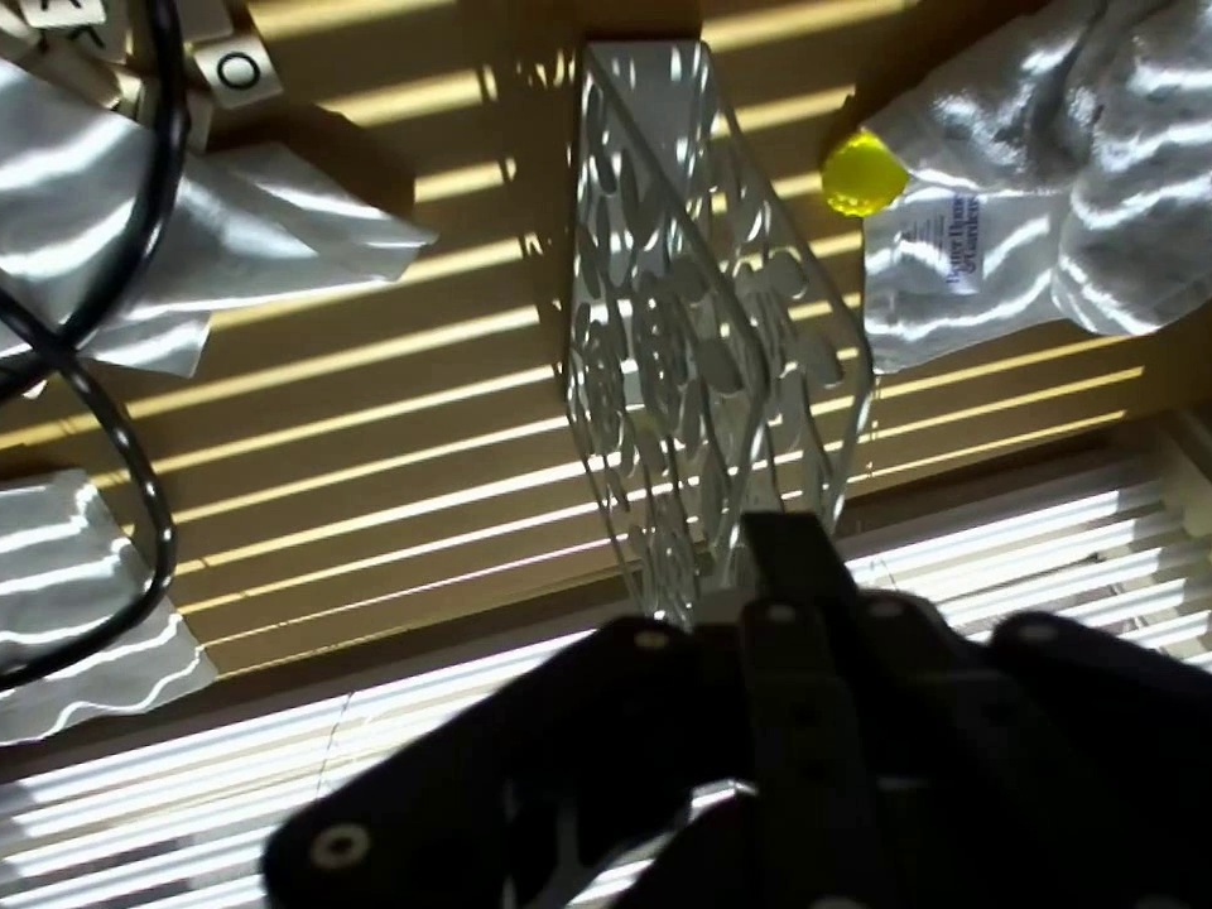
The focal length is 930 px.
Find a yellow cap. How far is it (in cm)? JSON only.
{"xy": [862, 172], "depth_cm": 33.9}
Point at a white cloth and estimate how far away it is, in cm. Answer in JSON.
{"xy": [1154, 143], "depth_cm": 32.4}
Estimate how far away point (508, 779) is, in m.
0.10
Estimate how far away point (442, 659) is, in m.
0.50
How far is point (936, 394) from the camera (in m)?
0.45
